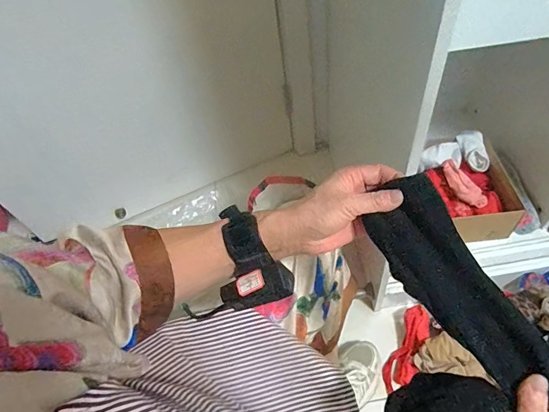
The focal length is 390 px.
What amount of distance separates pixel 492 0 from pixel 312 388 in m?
0.535

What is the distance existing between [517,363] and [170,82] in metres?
1.081

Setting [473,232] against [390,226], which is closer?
[390,226]

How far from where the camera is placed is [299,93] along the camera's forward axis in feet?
3.875

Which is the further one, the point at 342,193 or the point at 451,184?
the point at 451,184

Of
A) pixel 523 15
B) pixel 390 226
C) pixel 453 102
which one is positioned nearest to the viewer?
pixel 390 226

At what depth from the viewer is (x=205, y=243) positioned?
39.1cm

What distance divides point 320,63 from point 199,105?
383 millimetres

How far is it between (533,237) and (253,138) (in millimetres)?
864

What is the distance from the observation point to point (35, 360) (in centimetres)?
23.8

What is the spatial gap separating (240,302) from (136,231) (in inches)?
4.89

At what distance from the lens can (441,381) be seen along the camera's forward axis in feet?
1.139

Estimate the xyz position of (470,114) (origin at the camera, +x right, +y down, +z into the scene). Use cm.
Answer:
(60.7, -28.2, 115.8)

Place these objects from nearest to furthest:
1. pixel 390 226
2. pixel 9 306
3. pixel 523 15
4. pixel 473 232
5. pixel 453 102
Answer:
1. pixel 9 306
2. pixel 390 226
3. pixel 523 15
4. pixel 473 232
5. pixel 453 102

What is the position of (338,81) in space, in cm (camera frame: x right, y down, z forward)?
(18.8, -36.4, 112.9)

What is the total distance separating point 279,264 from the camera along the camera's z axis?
1.225 ft

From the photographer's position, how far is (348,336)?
3.108ft

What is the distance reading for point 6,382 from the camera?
0.213 m

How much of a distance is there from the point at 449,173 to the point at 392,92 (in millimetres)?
338

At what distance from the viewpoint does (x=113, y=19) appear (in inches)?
36.93

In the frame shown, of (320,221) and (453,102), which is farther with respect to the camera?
(453,102)

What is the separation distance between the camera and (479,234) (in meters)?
0.904

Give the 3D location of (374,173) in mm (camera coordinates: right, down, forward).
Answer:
(104, -34, 395)
